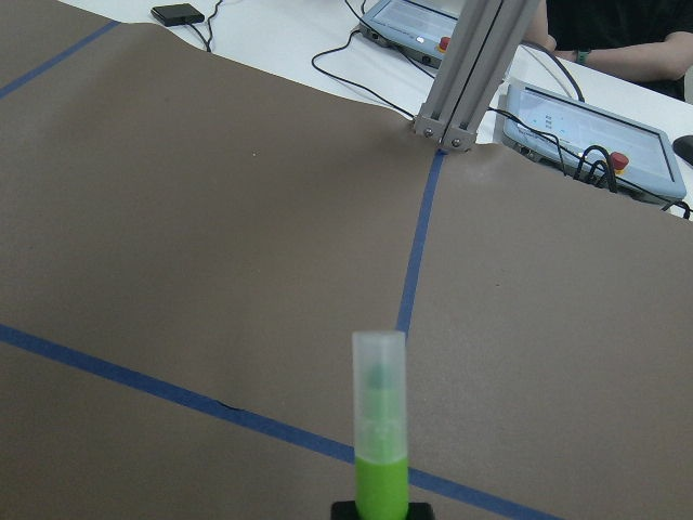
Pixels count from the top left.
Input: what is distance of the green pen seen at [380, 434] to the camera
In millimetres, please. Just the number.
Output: 152
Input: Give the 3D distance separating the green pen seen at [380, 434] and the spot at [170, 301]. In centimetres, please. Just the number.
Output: 23.5
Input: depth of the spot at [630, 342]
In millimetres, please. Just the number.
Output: 422
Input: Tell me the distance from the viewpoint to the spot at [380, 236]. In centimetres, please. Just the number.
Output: 43.8
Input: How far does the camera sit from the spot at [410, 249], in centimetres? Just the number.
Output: 43.6
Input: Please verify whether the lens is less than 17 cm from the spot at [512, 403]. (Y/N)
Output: N
